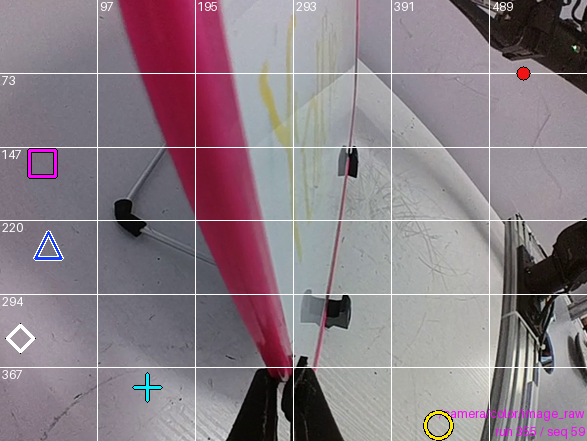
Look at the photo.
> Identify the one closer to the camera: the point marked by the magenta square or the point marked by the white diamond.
The point marked by the white diamond, by the look of it.
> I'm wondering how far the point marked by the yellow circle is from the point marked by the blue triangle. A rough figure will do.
33 cm
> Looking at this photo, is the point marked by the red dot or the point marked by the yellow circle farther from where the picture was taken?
The point marked by the red dot, it's more distant.
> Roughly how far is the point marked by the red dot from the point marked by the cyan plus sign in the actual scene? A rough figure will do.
That's roughly 71 cm.
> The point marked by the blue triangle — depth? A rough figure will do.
The depth is 15 cm.
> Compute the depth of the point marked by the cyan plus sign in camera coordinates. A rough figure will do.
15 cm, roughly.
